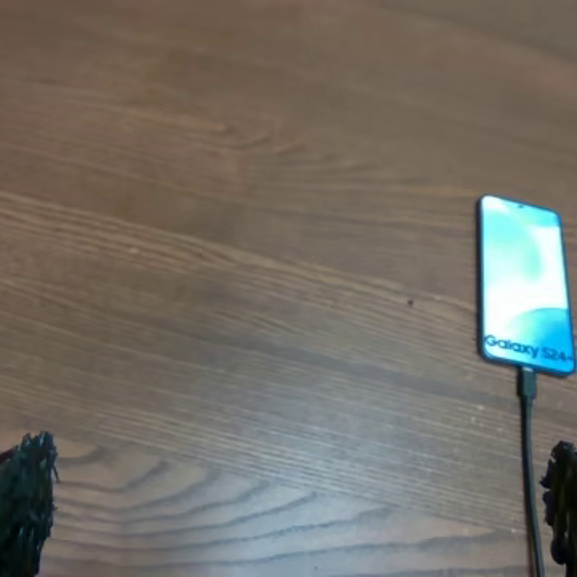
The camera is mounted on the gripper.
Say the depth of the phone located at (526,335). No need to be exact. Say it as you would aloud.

Thirty-nine centimetres

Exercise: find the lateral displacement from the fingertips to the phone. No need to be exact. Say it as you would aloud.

Right seventeen centimetres

